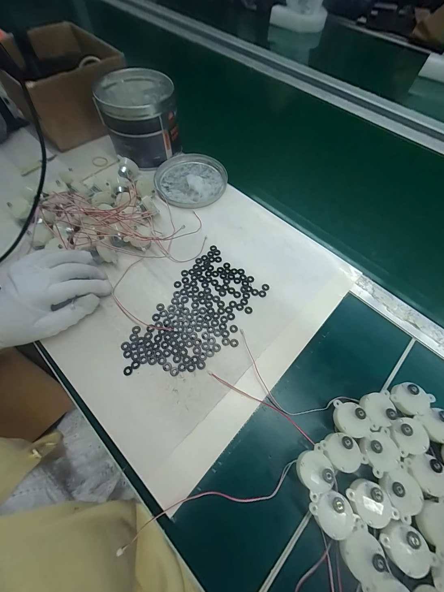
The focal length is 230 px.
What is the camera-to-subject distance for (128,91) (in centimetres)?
43.4

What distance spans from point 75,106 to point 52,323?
0.391m

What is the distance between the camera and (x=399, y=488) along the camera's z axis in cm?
20.7

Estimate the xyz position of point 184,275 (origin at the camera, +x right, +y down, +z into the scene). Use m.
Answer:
(-0.055, -0.029, 0.335)

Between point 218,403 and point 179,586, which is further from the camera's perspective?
point 179,586

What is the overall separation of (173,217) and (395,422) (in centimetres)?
40.2

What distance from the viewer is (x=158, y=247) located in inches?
13.89

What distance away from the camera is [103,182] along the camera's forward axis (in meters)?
0.386

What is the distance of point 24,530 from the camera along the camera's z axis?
17.8 centimetres

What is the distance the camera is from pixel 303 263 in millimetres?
353

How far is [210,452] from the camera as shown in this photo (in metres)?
0.241

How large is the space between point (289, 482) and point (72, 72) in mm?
649

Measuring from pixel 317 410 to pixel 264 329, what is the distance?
10.9 cm

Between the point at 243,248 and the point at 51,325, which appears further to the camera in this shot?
the point at 243,248

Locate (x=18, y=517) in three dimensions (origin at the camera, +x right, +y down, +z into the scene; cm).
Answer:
(-16.2, 17.6, 18.2)

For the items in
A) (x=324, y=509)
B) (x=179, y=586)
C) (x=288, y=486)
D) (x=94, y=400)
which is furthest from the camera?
(x=179, y=586)

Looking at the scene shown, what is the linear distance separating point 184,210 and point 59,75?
287 millimetres

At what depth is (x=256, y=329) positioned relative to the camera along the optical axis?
30.3 centimetres

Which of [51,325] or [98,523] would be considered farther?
[51,325]

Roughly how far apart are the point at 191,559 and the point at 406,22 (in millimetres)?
1604

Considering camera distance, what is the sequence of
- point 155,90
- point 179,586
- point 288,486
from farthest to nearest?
point 155,90
point 179,586
point 288,486

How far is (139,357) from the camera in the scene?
282 millimetres

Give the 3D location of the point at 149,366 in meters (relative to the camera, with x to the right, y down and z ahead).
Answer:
(-0.087, 0.086, 0.278)
